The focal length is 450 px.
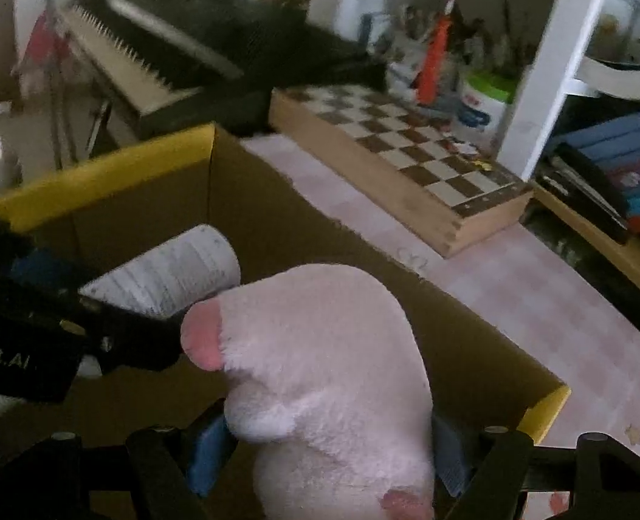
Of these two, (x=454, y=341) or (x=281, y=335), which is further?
(x=454, y=341)

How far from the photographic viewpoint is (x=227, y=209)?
0.908 ft

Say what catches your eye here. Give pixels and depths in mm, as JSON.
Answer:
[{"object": "bottle", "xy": [174, 276], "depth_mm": 163}, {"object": "pink plush toy", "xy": [332, 383], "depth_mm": 114}]

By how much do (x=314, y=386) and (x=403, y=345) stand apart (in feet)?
0.092

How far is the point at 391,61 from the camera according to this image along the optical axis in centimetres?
72.4

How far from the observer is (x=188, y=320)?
0.125 m

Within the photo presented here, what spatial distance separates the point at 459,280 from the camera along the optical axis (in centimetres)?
37.8

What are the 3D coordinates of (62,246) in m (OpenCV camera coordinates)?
(-0.141, -0.010, 0.222)

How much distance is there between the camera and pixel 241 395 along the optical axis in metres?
0.117

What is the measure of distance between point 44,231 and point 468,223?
0.322 metres

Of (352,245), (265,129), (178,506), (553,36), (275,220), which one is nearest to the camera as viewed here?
(178,506)

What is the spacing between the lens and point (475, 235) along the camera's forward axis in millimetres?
410

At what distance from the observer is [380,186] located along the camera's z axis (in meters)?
0.425

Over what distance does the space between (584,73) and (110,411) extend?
518mm

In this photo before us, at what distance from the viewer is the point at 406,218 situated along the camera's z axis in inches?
16.22

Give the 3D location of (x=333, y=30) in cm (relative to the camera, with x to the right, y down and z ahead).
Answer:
(2.2, -40.5, 72.8)

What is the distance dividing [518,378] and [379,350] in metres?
0.081

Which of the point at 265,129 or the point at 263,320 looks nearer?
the point at 263,320
